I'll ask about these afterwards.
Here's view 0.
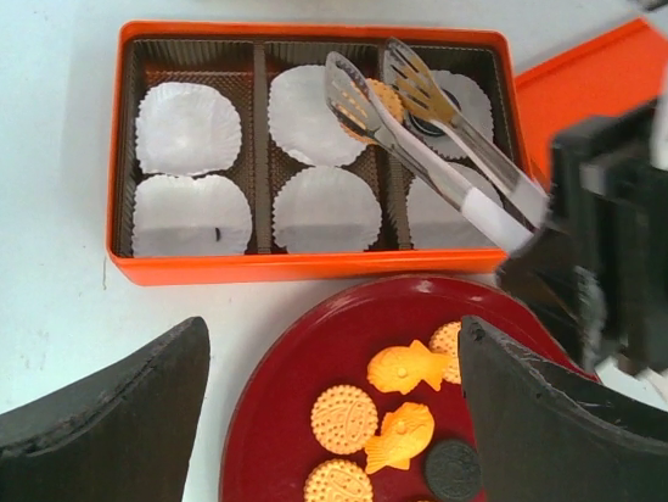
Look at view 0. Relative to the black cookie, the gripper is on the left.
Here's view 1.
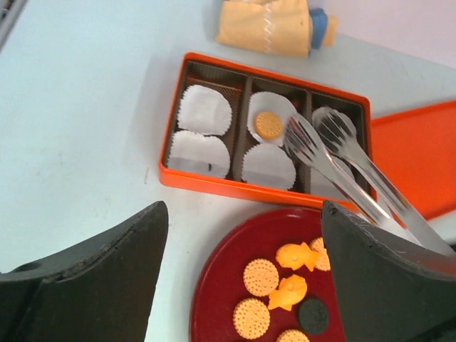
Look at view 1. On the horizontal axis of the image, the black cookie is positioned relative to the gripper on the right.
